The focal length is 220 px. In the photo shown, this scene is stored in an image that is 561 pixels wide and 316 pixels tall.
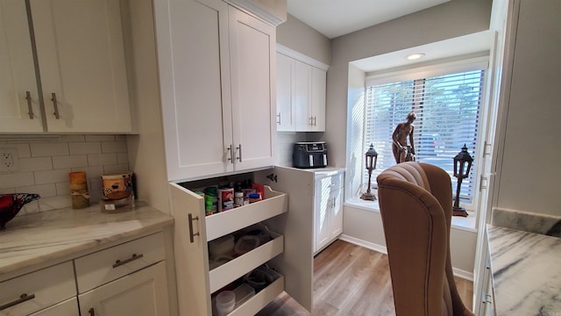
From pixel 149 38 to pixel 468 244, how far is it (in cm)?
293

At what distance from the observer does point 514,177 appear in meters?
0.94

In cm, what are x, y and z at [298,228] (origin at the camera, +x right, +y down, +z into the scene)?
(12, 48, 151)

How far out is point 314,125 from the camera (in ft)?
8.59

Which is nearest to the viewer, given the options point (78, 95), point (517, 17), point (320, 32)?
point (517, 17)

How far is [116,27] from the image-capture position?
1.21 metres

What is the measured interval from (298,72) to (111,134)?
5.72ft

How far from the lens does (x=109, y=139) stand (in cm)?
141

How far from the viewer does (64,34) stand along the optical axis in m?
1.07

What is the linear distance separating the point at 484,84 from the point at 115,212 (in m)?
3.25

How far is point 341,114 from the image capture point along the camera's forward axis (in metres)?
2.66

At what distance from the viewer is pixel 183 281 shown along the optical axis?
1.16m

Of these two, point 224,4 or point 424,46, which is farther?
point 424,46

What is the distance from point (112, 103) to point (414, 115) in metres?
2.58

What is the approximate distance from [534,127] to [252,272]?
1.82m

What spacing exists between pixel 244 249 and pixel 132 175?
0.88 m

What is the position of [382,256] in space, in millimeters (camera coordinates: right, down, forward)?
(1112, 1074, 2391)

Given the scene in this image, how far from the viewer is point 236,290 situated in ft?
4.98

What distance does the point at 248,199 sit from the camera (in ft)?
4.75

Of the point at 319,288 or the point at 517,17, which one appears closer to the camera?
the point at 517,17

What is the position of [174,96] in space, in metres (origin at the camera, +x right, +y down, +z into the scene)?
(-0.53, -0.31, 1.11)

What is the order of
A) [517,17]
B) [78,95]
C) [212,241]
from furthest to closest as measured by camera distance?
1. [212,241]
2. [78,95]
3. [517,17]

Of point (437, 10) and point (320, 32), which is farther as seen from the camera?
point (320, 32)
